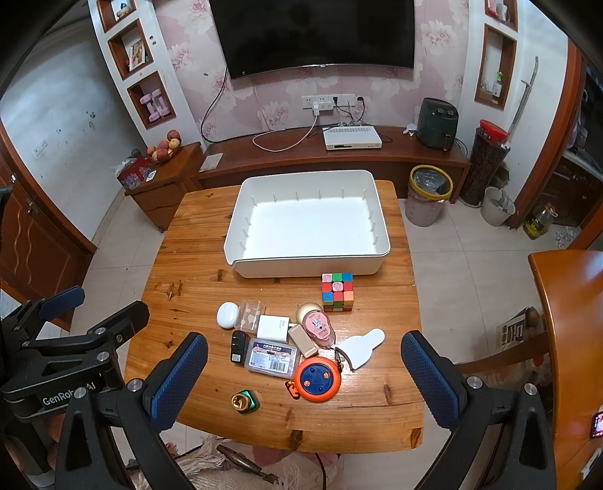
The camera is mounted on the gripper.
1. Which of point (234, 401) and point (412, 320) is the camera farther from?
Point (412, 320)
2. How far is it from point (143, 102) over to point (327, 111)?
Around 49.6 in
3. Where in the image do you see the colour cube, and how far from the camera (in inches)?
(337, 292), 15.6 in
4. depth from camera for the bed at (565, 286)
This photo doesn't show any bed.
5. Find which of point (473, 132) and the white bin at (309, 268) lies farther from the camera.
Point (473, 132)
